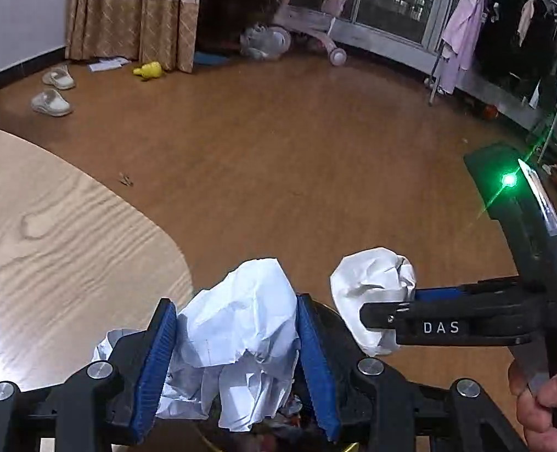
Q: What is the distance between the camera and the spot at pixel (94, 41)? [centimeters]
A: Roughly 159.9 centimeters
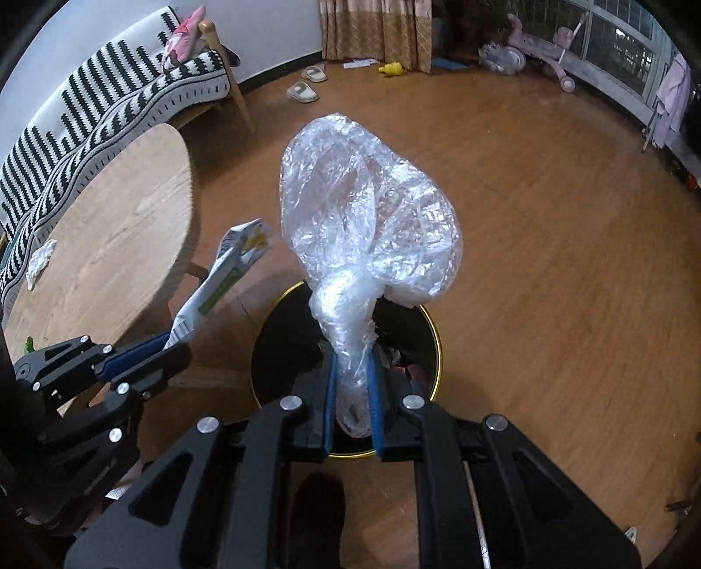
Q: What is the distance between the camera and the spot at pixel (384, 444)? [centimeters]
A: Roughly 6.5 centimeters
